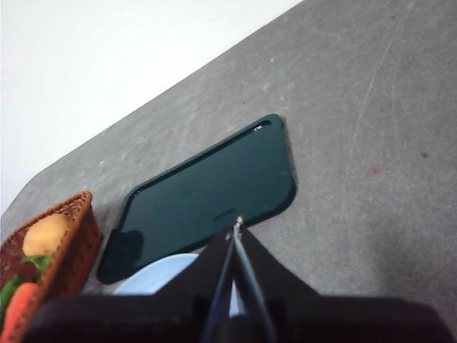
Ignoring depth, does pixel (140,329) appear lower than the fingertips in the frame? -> Yes.
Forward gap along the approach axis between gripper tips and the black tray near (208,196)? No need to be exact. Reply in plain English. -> Ignoring sideways offset, the black tray near (208,196) is ahead of the fingertips along the tool axis by 9 inches.
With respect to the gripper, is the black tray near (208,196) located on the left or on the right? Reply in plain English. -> Relative to my fingers, the black tray near (208,196) is on my left.
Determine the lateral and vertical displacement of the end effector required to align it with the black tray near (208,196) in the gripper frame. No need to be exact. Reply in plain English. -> To line the gripper up with the black tray near (208,196) in its own frame, it should move 1 inch to the left and 4 inches down.
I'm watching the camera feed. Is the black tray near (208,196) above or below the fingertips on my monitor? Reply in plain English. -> In the image, the black tray near (208,196) is above the fingertips.
